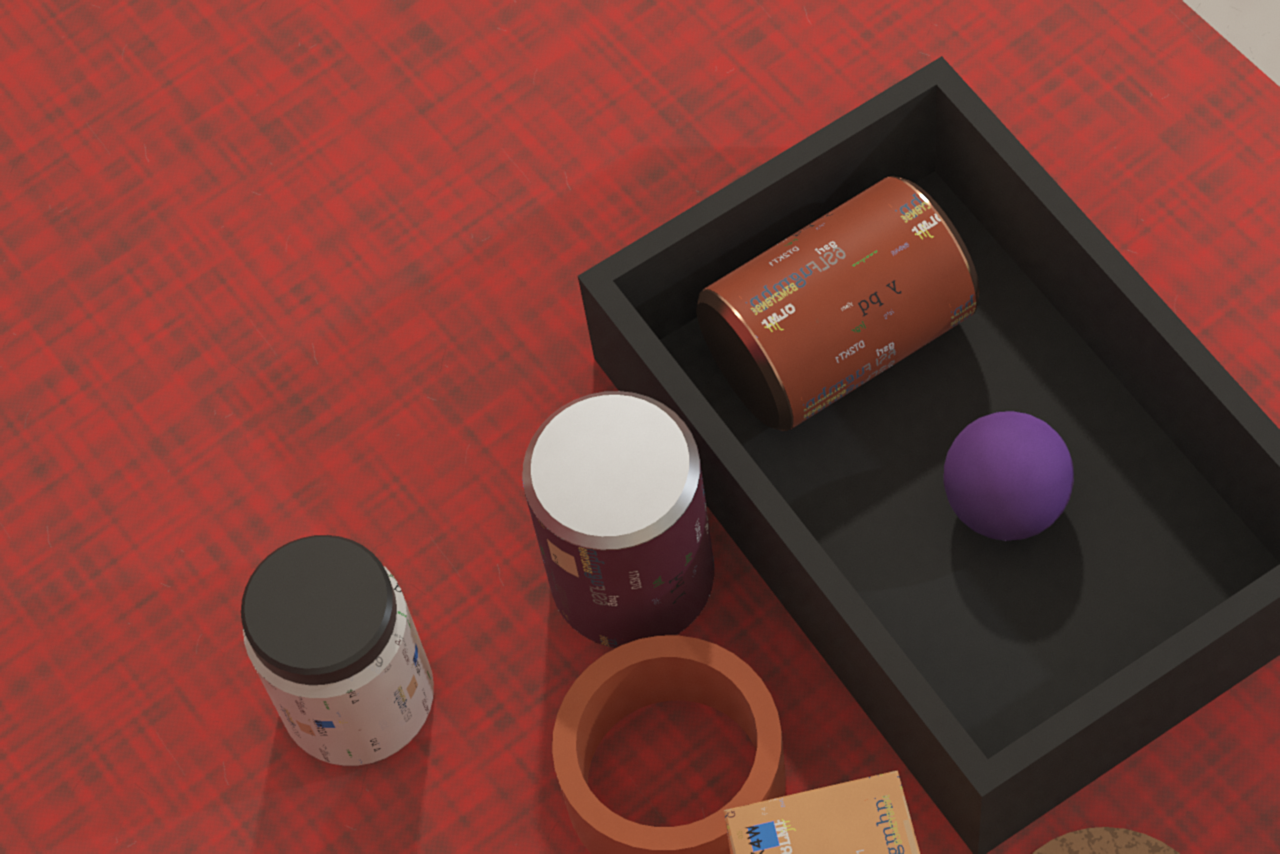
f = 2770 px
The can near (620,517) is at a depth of 3.7 ft.
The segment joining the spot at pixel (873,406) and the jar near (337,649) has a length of 1.0 ft.
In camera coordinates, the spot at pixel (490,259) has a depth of 4.4 ft.
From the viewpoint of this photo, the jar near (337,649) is 3.7 ft away.
